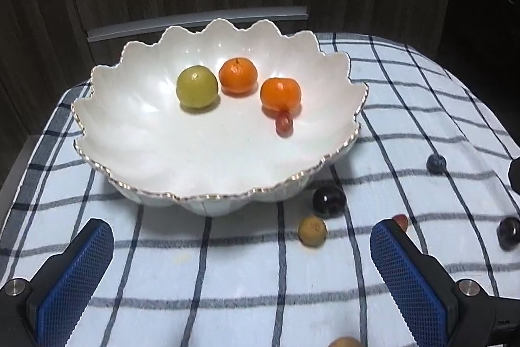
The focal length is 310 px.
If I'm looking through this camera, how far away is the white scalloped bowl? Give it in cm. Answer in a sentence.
I'd say 29.9 centimeters.
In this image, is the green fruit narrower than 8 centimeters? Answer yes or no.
Yes.
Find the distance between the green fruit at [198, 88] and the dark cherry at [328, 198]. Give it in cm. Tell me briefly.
Roughly 18.0 centimeters.
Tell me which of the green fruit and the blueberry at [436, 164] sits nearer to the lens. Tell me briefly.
Should be the blueberry.
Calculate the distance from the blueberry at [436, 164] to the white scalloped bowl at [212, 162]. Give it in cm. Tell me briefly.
roughly 22.2 centimeters
